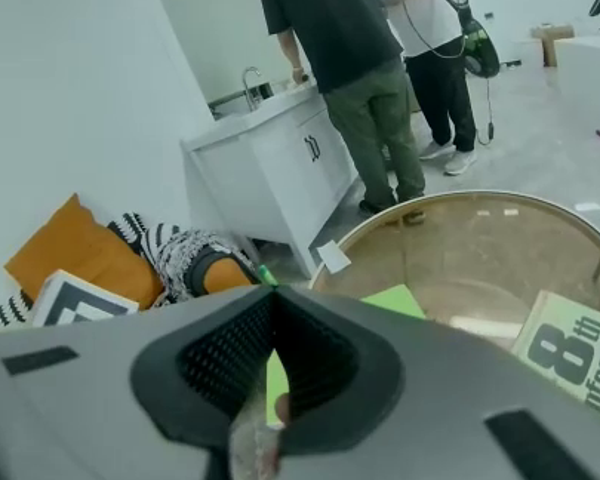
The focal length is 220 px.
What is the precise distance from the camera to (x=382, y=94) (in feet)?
2.52

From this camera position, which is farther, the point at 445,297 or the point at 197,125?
the point at 197,125

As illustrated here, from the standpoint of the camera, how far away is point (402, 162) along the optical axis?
984 mm

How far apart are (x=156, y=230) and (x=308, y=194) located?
0.65 metres

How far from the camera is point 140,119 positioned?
2.509 ft

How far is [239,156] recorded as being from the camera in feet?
2.59

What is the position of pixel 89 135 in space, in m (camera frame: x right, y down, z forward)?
(-0.860, -0.372, 0.622)

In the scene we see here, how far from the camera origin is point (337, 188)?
3.920ft

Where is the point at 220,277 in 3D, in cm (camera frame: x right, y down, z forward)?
(-17.0, 8.6, 47.9)

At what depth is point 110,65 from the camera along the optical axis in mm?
586

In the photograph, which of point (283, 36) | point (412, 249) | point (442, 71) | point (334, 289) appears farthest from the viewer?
point (442, 71)

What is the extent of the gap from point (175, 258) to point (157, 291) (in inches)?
10.43

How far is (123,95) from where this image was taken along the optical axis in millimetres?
677

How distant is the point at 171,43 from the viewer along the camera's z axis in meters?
0.75

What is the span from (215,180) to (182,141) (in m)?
0.27

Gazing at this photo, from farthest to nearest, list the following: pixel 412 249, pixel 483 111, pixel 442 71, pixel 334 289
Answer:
pixel 483 111, pixel 442 71, pixel 412 249, pixel 334 289

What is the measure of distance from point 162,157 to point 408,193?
123.5cm

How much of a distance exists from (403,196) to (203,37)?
1592 millimetres

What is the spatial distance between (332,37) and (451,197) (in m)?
0.71

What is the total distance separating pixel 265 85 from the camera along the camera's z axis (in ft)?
4.87

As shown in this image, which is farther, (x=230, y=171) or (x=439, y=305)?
(x=230, y=171)

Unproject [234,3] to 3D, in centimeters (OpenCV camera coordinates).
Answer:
(-48.9, -180.7, 108.6)

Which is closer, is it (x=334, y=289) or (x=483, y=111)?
(x=334, y=289)
